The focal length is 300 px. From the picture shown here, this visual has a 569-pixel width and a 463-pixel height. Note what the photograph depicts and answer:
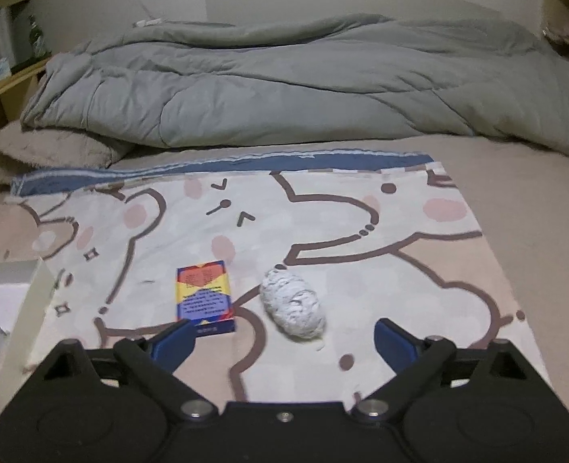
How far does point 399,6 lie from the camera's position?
775mm

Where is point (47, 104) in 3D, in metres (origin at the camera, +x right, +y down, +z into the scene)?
(-0.551, -0.306, 0.492)

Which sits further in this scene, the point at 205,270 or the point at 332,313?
the point at 205,270

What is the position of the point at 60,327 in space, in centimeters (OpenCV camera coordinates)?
(-28.8, 11.8, 29.2)

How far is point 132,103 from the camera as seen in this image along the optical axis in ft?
1.881

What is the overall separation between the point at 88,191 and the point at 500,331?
67.2cm

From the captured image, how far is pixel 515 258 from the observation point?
0.317 meters

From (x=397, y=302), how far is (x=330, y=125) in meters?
0.410

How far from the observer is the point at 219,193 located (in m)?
0.436

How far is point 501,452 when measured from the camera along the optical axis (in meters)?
0.032

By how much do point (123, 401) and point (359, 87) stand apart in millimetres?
652

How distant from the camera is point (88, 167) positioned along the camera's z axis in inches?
22.13

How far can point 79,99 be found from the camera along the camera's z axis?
529 millimetres

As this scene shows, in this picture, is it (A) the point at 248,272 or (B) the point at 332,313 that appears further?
(A) the point at 248,272

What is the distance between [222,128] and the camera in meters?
0.593

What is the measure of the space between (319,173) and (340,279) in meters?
0.193

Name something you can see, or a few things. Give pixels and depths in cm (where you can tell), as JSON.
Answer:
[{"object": "crumpled grey duvet", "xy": [301, 76], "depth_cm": 58.9}, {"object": "colourful card box", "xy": [205, 296], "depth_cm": 30.4}, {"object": "bear-print cloth", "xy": [354, 250], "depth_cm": 35.7}, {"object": "white open box", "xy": [19, 290]}, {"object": "beige fluffy blanket", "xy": [47, 149], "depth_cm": 52.8}]

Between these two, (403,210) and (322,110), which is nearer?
(403,210)
